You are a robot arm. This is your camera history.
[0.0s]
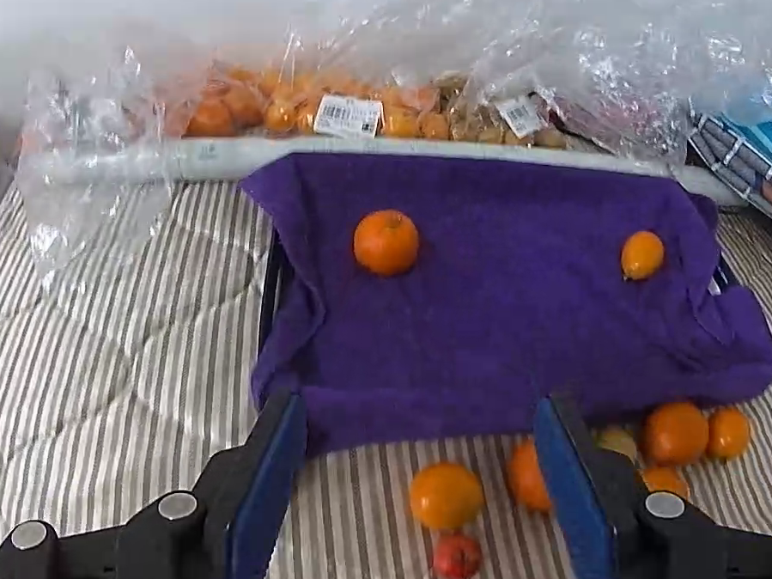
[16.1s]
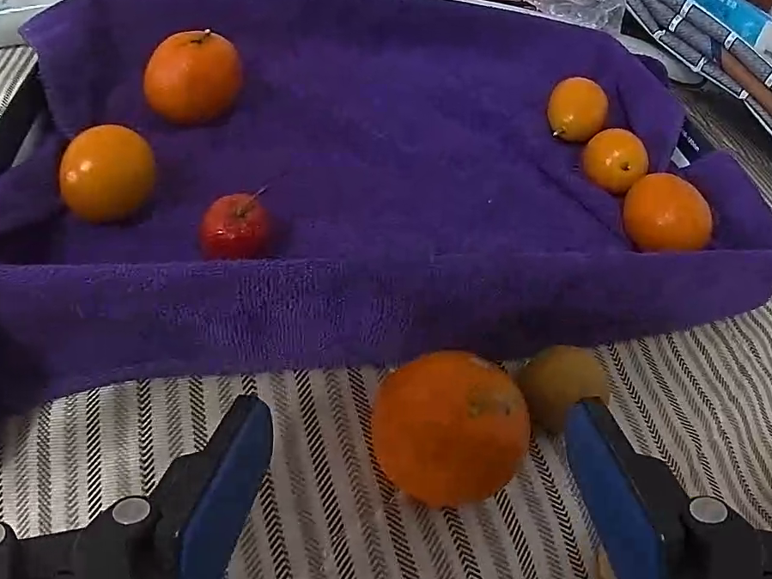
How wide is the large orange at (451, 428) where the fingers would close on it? 4.0 centimeters
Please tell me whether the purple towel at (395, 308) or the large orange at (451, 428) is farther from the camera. the purple towel
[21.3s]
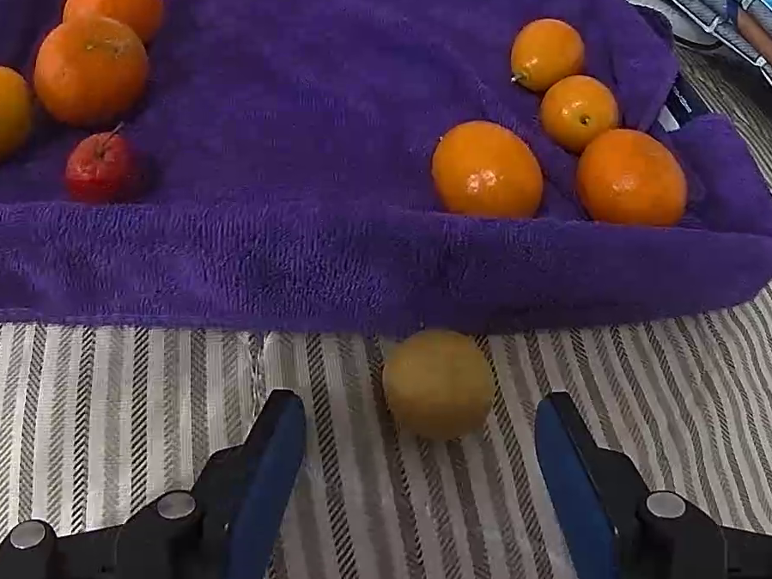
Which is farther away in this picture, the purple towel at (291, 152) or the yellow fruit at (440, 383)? the purple towel
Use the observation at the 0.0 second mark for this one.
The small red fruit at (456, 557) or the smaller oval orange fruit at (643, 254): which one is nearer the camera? the small red fruit
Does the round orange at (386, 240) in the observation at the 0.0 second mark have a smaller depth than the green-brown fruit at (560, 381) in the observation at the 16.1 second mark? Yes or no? no
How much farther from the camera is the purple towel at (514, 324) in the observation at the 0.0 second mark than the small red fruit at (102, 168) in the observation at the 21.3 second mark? 20.4 centimeters
